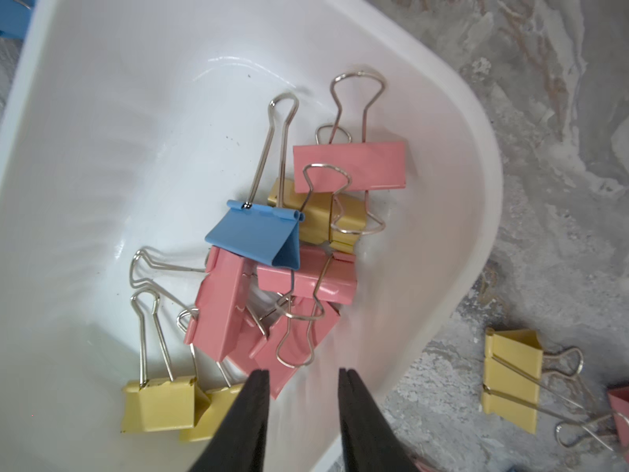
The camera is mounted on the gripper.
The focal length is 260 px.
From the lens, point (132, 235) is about 15 cm away.
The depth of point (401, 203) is 15 cm.
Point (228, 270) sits 13 cm from the camera.
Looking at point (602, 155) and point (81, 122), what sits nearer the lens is point (81, 122).
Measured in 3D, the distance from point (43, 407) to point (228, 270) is 13 cm.
